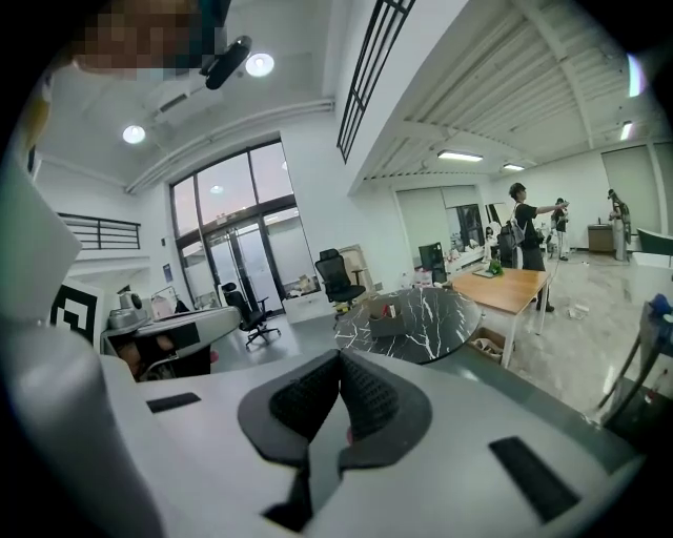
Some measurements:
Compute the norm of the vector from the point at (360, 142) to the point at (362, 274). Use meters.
2.620 meters
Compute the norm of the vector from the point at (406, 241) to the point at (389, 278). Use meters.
1.072 meters
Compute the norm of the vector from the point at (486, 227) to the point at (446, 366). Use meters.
5.752 meters
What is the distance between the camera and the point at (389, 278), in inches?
155.1 inches
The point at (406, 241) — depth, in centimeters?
390.0 centimeters
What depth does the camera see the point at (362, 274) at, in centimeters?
364.6 centimeters
